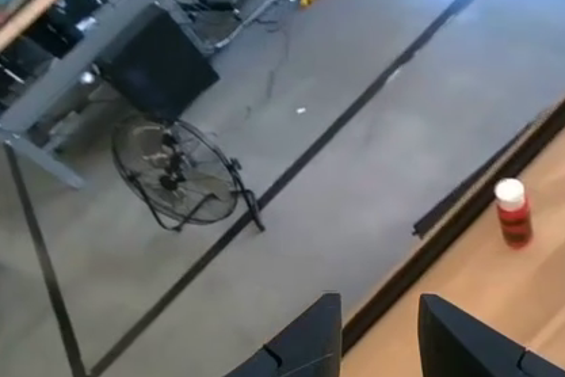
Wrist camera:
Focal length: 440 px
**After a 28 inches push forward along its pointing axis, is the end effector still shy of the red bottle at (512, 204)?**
No

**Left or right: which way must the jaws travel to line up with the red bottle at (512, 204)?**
Right

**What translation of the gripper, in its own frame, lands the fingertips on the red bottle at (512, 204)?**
Right: 6.7 inches; down: 2.7 inches; forward: 13.4 inches

